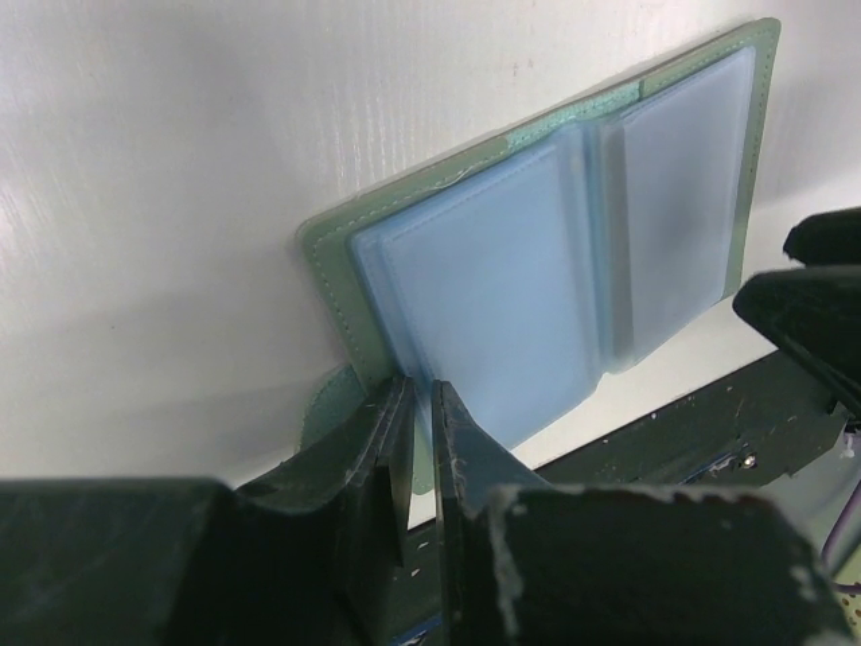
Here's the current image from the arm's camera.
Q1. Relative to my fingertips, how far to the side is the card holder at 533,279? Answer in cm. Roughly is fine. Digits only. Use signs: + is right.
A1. 3

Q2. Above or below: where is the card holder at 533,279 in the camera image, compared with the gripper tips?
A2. above

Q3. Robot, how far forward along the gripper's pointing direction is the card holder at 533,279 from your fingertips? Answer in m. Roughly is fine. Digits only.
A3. 0.03

